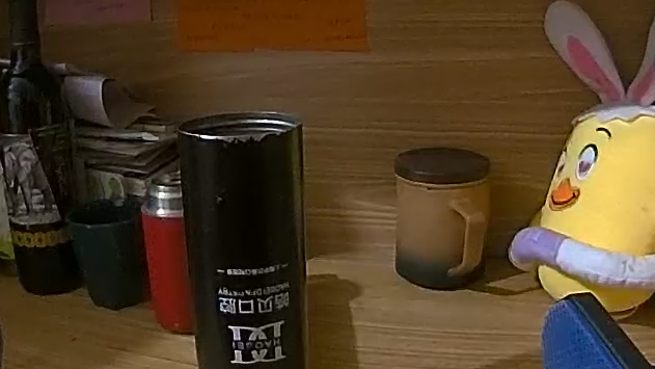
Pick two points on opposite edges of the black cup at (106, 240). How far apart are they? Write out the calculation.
Physical span ≈ 10.4 cm
Edge pixels: (102, 199), (113, 309)
Span in pixels = √((113 − 102)² + (309 − 199)²) = 111 px
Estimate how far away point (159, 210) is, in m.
0.502
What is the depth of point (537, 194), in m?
0.613
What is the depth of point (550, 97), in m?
0.589
